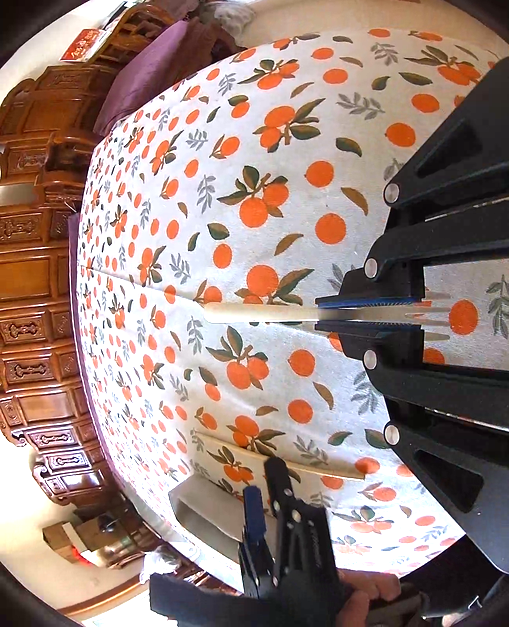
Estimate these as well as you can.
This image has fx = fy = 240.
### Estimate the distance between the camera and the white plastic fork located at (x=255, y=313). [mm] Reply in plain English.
I'd estimate 124 mm.

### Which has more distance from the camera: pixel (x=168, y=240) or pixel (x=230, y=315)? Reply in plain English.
Pixel (x=168, y=240) is further.

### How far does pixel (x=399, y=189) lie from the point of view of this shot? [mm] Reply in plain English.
Somewhere near 61 mm.

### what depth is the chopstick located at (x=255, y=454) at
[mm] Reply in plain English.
215 mm or so.

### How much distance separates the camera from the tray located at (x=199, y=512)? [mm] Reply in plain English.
About 214 mm.

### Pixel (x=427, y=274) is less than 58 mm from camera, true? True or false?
False.

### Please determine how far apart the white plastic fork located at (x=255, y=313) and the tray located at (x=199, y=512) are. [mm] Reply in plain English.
roughly 269 mm

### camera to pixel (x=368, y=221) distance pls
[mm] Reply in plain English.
Its depth is about 134 mm.

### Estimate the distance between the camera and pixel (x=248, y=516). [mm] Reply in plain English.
It's about 166 mm away.

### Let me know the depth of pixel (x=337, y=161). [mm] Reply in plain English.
About 135 mm.

